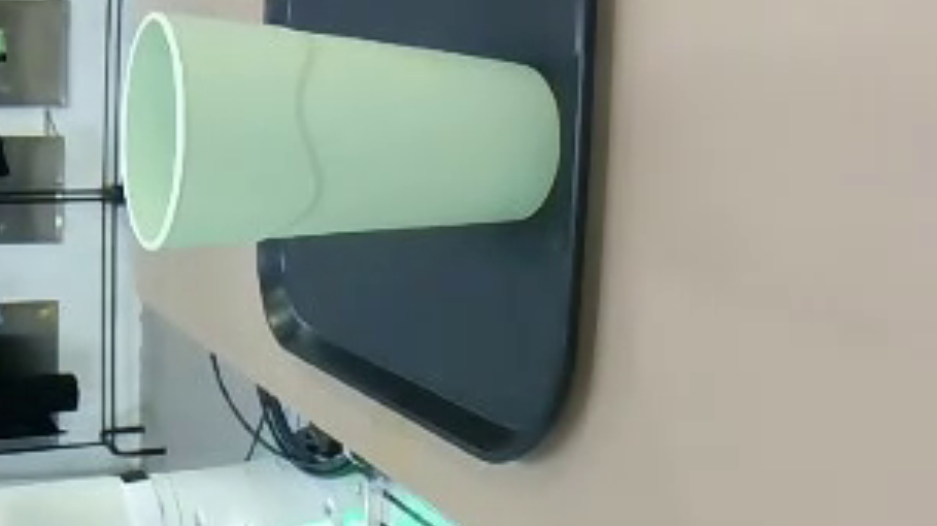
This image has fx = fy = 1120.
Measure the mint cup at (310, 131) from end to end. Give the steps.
True size ≈ 17.1 cm
Endpoints: (125, 131), (558, 131)
Size in pixels = 558 - 125 = 433 px
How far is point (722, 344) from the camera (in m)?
0.357
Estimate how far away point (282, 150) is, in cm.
37.9
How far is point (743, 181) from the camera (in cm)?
34.2
